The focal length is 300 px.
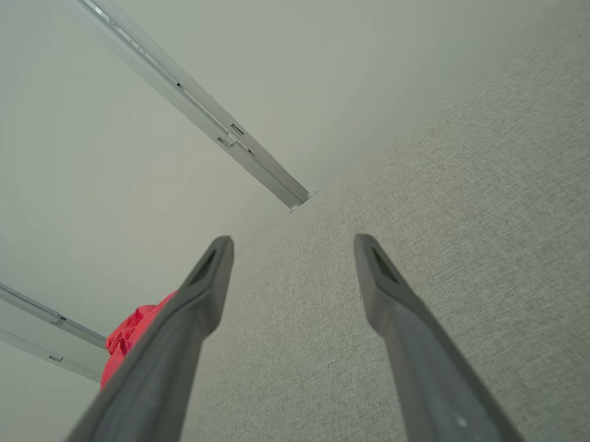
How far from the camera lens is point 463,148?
0.951 ft

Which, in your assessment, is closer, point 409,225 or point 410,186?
point 409,225

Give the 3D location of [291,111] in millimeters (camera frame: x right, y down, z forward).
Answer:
(-8, -249, 693)

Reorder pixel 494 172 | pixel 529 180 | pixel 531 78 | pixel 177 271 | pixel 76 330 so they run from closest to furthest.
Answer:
pixel 529 180
pixel 494 172
pixel 531 78
pixel 177 271
pixel 76 330

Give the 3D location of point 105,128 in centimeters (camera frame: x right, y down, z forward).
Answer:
(-46.0, -22.5, 71.4)

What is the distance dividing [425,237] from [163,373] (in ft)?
0.77

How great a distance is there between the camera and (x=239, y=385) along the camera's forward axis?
298 mm

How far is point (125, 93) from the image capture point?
0.67 metres

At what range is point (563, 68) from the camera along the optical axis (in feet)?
0.87

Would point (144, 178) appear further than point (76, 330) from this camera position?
No

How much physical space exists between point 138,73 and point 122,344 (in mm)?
568

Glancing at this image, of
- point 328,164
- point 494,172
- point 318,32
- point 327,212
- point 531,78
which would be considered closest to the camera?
point 494,172

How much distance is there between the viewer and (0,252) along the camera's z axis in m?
0.94

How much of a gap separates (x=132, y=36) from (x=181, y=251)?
57.8 centimetres

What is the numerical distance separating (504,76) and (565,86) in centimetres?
8.2

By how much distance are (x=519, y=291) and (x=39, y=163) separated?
3.338 ft

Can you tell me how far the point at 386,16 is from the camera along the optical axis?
589mm

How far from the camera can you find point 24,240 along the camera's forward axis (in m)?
0.91

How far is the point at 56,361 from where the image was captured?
0.88 m

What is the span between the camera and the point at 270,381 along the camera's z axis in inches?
10.73

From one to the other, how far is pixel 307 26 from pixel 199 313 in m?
0.66

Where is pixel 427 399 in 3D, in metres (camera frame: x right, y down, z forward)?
(0.027, 0.036, 0.062)

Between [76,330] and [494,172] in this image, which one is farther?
[76,330]
